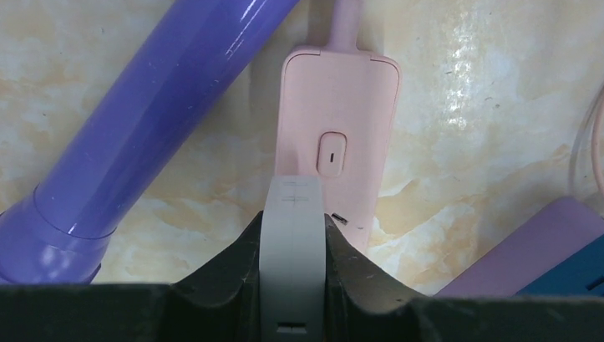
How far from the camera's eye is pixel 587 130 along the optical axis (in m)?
0.17

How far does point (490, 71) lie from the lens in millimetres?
158

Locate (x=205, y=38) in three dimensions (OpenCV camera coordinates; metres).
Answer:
(-0.032, -0.044, 0.119)

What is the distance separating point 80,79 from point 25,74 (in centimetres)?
2.4

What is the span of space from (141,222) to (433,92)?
0.16 metres

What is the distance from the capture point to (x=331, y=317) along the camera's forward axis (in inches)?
3.45

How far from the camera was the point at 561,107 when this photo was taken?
16.6cm

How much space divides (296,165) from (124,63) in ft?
0.28

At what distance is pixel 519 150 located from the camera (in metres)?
0.17

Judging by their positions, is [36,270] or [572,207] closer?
[36,270]

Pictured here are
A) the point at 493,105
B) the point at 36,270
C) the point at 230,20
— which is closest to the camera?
the point at 230,20

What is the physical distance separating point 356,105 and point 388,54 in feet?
0.12

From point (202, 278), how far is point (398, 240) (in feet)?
0.45

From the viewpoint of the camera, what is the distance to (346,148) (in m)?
0.14

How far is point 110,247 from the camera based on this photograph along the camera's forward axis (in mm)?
192

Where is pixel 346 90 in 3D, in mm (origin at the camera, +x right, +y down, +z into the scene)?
(16, -29, 132)

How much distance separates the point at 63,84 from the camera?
6.09 inches

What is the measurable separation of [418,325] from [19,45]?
0.18 m

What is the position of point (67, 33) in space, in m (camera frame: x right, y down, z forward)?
(-0.097, -0.057, 0.146)

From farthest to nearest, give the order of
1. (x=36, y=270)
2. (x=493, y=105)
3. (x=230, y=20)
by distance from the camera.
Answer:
(x=493, y=105) → (x=36, y=270) → (x=230, y=20)

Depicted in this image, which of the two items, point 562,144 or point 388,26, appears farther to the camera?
point 562,144

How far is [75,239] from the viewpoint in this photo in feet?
0.47

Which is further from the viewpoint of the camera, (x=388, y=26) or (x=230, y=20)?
(x=388, y=26)
